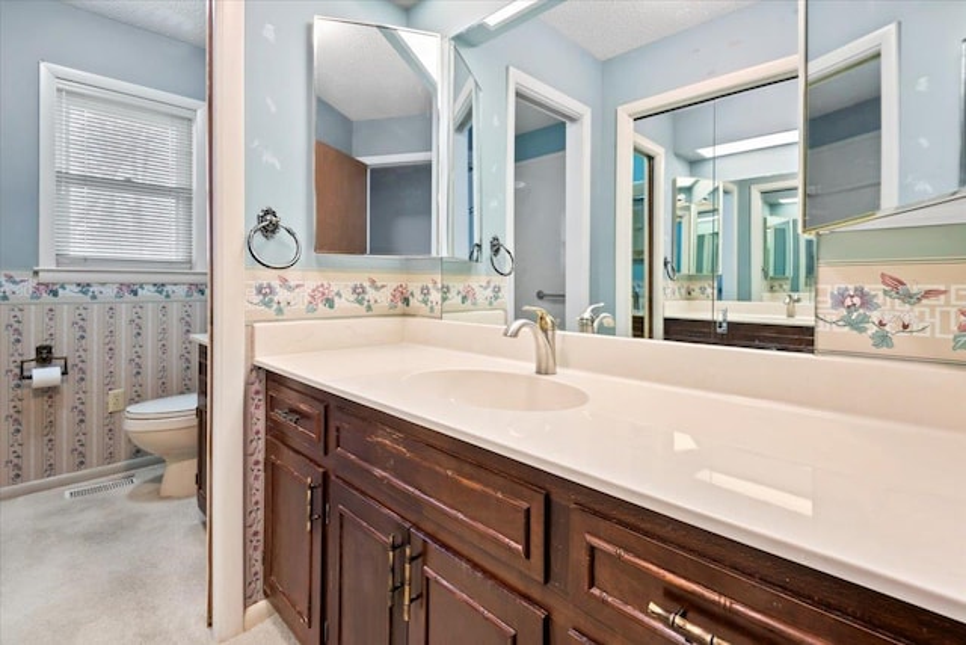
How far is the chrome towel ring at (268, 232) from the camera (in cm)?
153.9
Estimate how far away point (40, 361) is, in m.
2.414
